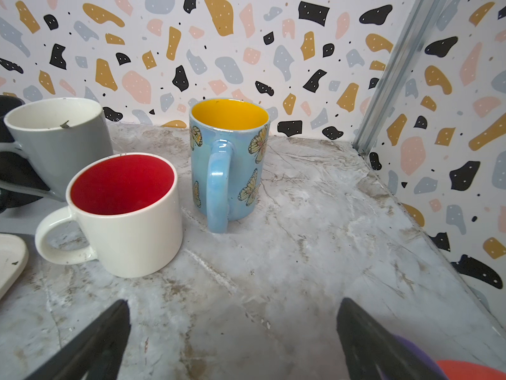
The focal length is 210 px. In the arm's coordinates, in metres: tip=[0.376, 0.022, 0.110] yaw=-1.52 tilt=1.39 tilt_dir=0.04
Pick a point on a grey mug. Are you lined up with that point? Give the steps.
Grey mug: pixel (58, 129)
Going straight down, the gripper lands at: (221, 379)
Error right in the image ≈ -0.158 m
Error up in the image ≈ 0.141 m
Image right, in the arm's axes = (cos(yaw), sin(yaw)) = (cos(-1.52), sin(-1.52)) = (0.051, -0.999)
Image up, in the arm's axes = (-sin(yaw), cos(yaw)) = (0.999, 0.051)
Move = error right × image right + error up × image up = -0.158 × (0.051, -0.999) + 0.141 × (0.999, 0.051) = (0.133, 0.165) m
New position = tip + move = (0.376, 0.022) + (0.133, 0.165) = (0.509, 0.187) m
Distance to move = √(0.133² + 0.165²) = 0.212 m
Lined up (within 0.02 m)? 0.212 ≥ 0.02, so no
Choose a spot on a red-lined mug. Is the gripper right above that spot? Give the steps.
Red-lined mug: pixel (121, 194)
Going straight down, the gripper lands at: (221, 379)
Error right in the image ≈ -0.111 m
Error up in the image ≈ 0.129 m
Image right, in the arm's axes = (cos(yaw), sin(yaw)) = (cos(-1.52), sin(-1.52)) = (0.051, -0.999)
Image up, in the arm's axes = (-sin(yaw), cos(yaw)) = (0.999, 0.051)
Move = error right × image right + error up × image up = -0.111 × (0.051, -0.999) + 0.129 × (0.999, 0.051) = (0.123, 0.117) m
New position = tip + move = (0.376, 0.022) + (0.123, 0.117) = (0.499, 0.139) m
Distance to move = √(0.123² + 0.117²) = 0.170 m
Lined up (within 0.02 m)? 0.170 ≥ 0.02, so no
